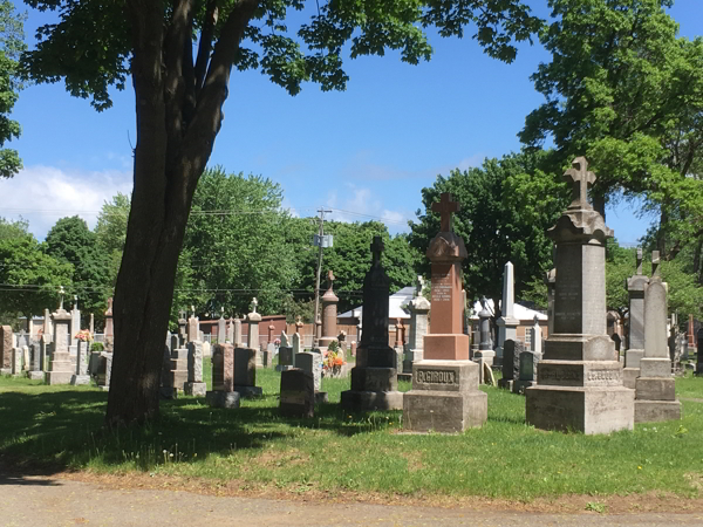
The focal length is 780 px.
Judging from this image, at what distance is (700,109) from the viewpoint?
2958cm

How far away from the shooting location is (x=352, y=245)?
6781 cm

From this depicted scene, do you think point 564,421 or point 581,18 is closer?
point 564,421

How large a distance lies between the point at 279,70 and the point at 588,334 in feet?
24.0

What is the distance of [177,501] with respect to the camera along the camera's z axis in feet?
25.0

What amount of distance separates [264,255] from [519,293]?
76.4 ft

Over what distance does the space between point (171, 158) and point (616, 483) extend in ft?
22.1

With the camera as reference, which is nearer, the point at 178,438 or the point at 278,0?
the point at 178,438

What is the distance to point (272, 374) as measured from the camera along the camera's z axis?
25.0 m

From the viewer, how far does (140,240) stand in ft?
33.6

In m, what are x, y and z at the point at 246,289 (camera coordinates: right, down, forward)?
(-8.11, 2.04, 60.44)

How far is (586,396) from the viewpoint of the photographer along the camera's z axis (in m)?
10.7

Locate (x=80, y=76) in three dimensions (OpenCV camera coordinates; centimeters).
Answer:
(-444, -306, 1278)

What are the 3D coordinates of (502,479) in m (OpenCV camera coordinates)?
(1.50, 2.15, 7.77)

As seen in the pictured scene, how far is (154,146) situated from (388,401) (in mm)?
6548

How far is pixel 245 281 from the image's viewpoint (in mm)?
60438

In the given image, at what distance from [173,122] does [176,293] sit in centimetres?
4816

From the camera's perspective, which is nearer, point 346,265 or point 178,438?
point 178,438

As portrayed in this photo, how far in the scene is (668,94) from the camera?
1143 inches

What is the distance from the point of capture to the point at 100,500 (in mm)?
7688

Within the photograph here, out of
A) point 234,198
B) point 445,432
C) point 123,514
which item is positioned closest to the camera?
point 123,514

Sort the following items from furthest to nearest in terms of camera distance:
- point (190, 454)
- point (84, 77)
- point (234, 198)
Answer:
point (234, 198) > point (84, 77) > point (190, 454)

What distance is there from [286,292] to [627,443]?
184 ft
